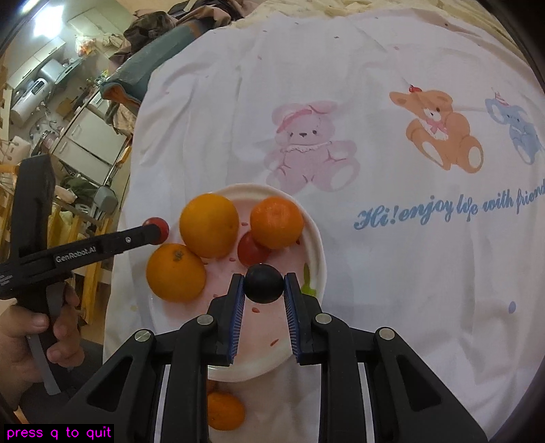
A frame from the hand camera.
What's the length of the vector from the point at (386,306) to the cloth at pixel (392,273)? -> Roughly 2.7 centimetres.
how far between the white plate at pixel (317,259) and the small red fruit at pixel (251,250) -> Roughly 5.9 centimetres.
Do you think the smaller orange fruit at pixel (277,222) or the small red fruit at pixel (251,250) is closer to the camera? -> The smaller orange fruit.
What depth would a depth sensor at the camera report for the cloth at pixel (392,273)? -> Roughly 13.9 centimetres.
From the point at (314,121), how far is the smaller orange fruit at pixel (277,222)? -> Roughly 15.1 centimetres.
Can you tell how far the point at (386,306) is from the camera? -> Roughly 13.2 centimetres.
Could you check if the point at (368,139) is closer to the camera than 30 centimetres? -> Yes.
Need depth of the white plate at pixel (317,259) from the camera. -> Roughly 15.9 centimetres.
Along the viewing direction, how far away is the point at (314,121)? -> Roughly 22.8 centimetres.
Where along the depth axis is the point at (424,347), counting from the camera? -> Roughly 10.6 centimetres.
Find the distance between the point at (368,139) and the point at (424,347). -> Roughly 20.2 centimetres.
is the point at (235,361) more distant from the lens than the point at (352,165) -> No.
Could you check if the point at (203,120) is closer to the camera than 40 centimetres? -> Yes.
